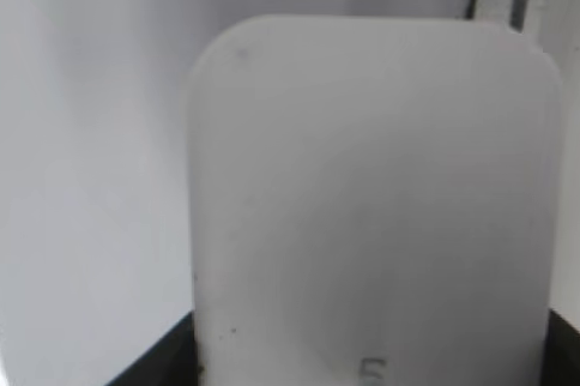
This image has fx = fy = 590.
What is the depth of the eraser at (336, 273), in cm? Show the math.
Physical span ≈ 5.9 cm
Edge pixels: (193, 273), (550, 273)
Apparent span = 550 − 193 = 357 px
Depth = focal length × physical span / apparent span = 590 × 5.9 / 357 = 9.8 cm
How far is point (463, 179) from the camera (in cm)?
9.2
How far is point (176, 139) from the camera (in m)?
0.164
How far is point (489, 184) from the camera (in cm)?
9.2
